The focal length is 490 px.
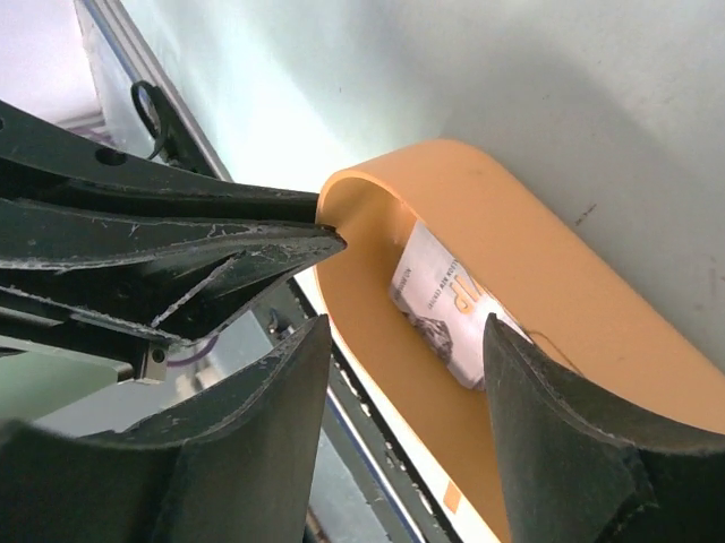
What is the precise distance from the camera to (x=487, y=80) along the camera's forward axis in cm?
15.0

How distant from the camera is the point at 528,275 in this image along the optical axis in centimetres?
12.6

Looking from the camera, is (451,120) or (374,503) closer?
(451,120)

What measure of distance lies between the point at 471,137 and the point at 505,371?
0.09m

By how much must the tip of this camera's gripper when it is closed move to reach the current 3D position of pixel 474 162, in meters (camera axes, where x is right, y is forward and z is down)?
(0.022, 0.002, -0.051)

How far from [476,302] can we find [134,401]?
2.06 meters

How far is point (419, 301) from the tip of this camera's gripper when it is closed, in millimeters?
49

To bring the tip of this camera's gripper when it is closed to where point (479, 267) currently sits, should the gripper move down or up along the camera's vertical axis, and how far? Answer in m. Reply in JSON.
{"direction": "up", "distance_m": 0.018}

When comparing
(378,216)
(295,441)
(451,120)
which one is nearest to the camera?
(295,441)

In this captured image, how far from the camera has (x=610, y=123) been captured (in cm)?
12.3

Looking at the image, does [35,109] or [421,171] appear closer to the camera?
[421,171]

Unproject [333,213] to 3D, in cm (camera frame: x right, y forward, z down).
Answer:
(-1.0, 17.9, -2.1)

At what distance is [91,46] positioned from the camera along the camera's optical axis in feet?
1.93

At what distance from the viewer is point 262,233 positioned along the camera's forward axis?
0.17 metres

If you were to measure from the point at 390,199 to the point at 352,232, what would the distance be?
2.0 centimetres

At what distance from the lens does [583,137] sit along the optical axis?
13.0cm

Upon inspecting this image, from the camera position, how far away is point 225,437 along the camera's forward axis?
6.9 cm

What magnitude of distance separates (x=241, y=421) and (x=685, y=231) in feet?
0.37

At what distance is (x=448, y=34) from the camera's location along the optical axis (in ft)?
0.51

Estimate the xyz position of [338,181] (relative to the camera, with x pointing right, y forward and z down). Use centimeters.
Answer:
(-0.7, 15.8, -2.9)

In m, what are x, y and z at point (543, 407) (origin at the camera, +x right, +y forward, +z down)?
(0.032, 0.085, 0.024)

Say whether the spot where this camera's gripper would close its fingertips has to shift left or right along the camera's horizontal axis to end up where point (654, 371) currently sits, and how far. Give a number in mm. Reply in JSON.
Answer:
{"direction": "right", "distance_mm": 61}

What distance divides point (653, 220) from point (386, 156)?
0.258 feet

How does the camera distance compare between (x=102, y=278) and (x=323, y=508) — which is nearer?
(x=102, y=278)

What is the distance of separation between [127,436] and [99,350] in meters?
0.15

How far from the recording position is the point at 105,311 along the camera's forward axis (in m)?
0.18

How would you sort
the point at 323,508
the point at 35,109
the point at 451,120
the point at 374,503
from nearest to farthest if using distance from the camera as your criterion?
the point at 451,120 → the point at 374,503 → the point at 323,508 → the point at 35,109
